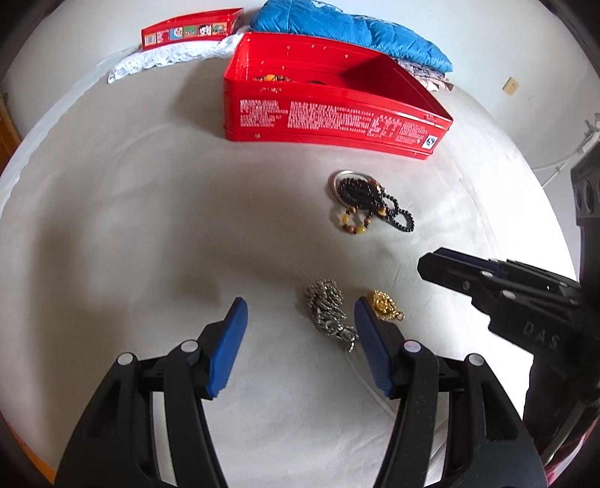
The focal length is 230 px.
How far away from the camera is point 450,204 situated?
0.22 meters

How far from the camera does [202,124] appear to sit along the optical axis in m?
0.21

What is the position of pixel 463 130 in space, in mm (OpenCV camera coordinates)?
(330, -238, 337)

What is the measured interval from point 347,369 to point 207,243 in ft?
0.42

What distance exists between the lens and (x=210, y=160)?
0.19 metres

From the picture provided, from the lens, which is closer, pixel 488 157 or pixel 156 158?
pixel 156 158

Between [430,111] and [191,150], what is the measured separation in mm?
287

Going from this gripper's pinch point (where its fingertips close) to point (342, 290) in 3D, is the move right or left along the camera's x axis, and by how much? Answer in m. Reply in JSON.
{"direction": "right", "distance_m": 0.029}

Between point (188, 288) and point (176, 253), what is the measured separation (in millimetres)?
28

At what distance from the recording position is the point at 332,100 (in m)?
0.17

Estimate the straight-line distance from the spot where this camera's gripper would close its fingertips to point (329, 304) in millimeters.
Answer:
24

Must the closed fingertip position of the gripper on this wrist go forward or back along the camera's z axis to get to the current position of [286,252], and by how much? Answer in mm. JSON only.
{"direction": "forward", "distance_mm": 30}

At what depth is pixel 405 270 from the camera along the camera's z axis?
170mm

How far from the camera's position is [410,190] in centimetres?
21.3

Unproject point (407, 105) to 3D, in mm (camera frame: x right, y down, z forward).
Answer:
(104, -138, 176)

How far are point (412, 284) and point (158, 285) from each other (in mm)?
188

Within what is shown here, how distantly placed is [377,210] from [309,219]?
0.181 ft

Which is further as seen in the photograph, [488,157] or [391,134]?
[488,157]

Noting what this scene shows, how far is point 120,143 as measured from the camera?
0.18m

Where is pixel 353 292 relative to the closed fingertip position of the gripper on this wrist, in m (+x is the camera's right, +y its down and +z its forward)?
(0.036, -0.003, 0.025)

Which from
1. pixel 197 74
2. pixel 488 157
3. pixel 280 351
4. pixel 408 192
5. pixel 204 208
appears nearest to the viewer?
pixel 280 351

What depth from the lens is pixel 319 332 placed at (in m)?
0.14

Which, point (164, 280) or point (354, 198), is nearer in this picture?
point (164, 280)

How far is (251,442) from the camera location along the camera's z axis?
10.1 cm

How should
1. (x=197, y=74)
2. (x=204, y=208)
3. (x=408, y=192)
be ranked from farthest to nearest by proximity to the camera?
(x=197, y=74) > (x=408, y=192) > (x=204, y=208)

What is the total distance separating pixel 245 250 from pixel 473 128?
0.56m

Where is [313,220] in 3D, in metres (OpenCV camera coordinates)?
(0.009, -0.020, 0.175)
